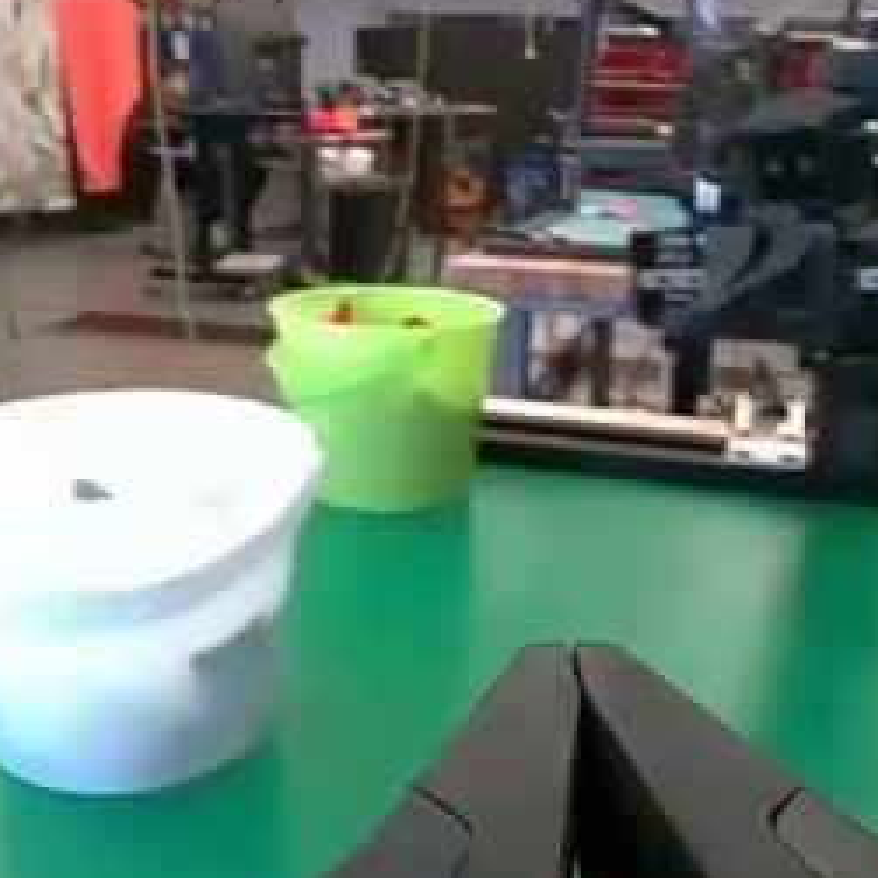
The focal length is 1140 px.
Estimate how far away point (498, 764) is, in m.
0.078
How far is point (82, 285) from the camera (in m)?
5.396
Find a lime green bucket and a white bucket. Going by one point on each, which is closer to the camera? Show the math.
Lime green bucket: pixel (379, 383), depth ≈ 65.4 cm
White bucket: pixel (138, 522), depth ≈ 37.2 cm
Comparison: 37.2 < 65.4
Closer: white bucket
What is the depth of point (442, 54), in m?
5.293
